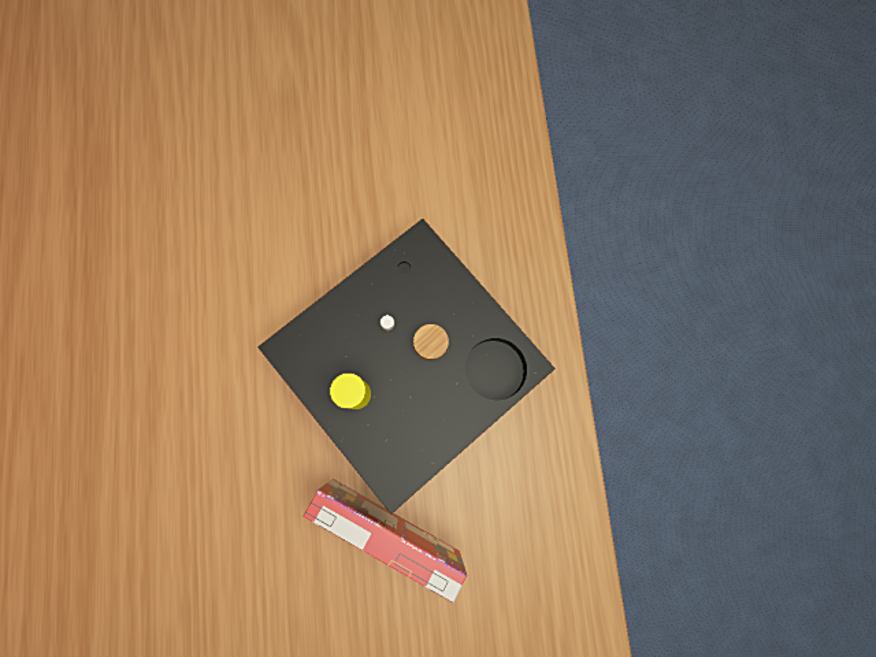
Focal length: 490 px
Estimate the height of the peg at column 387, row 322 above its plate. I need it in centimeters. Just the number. 1
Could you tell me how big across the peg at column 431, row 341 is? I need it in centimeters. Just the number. 3
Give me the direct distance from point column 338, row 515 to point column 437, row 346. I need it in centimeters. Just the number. 15
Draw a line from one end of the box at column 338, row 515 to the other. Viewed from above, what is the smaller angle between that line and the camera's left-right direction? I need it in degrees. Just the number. 29
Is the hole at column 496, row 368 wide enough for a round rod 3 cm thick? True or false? true
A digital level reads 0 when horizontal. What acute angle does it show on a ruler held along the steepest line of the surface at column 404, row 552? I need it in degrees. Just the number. 0
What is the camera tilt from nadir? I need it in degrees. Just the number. 11
